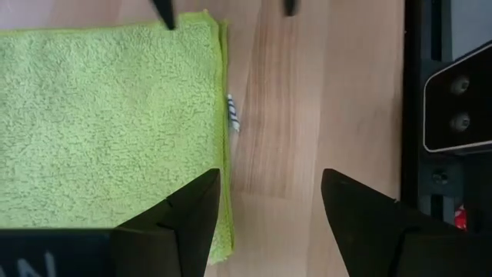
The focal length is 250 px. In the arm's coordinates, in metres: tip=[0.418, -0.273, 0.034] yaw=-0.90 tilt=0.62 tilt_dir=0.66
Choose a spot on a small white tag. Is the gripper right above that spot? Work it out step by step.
Small white tag: pixel (233, 114)
Spot straight below the gripper: (266, 189)
Error right in the image ≈ -0.019 m
Error up in the image ≈ 0.044 m
Image right, in the arm's axes = (cos(yaw), sin(yaw)) = (cos(-0.90), sin(-0.90)) = (0.622, -0.783)
Image up, in the arm's axes = (-sin(yaw), cos(yaw)) = (0.783, 0.622)
Move = error right · image right + error up · image up = -0.019 · (0.622, -0.783) + 0.044 · (0.783, 0.622) = (0.023, 0.042) m
Goal = tip + move = (0.418, -0.273) + (0.023, 0.042) = (0.441, -0.231) m
Length of the move = √(0.023² + 0.042²) = 0.048 m
Lined up (within 0.02 m)? 0.048 ≥ 0.02, so no
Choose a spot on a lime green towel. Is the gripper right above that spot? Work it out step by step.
Lime green towel: pixel (108, 122)
Spot straight below the gripper: (266, 189)
Error right in the image ≈ -0.095 m
Error up in the image ≈ 0.040 m
Image right, in the arm's axes = (cos(yaw), sin(yaw)) = (cos(-0.90), sin(-0.90)) = (0.622, -0.783)
Image up, in the arm's axes = (-sin(yaw), cos(yaw)) = (0.783, 0.622)
Move = error right · image right + error up · image up = -0.095 · (0.622, -0.783) + 0.040 · (0.783, 0.622) = (-0.028, 0.099) m
Goal = tip + move = (0.418, -0.273) + (-0.028, 0.099) = (0.390, -0.174) m
Length of the move = √((-0.028)² + 0.099²) = 0.103 m
Lined up (within 0.02 m)? 0.103 ≥ 0.02, so no
